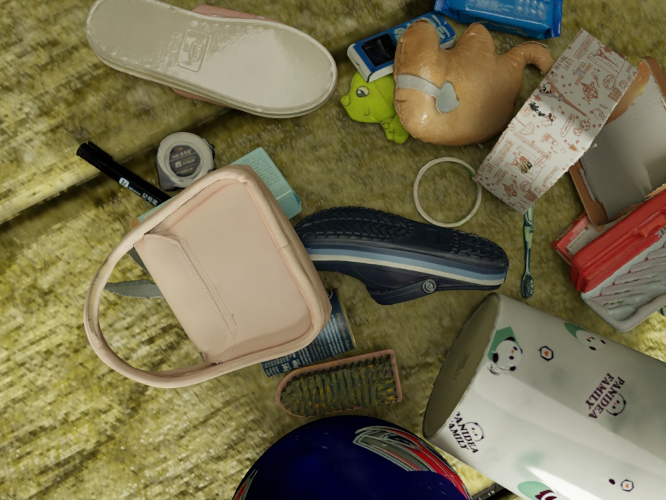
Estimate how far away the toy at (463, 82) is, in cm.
77.1
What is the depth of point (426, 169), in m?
0.80
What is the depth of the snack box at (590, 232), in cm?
83.4
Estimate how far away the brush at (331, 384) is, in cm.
77.2
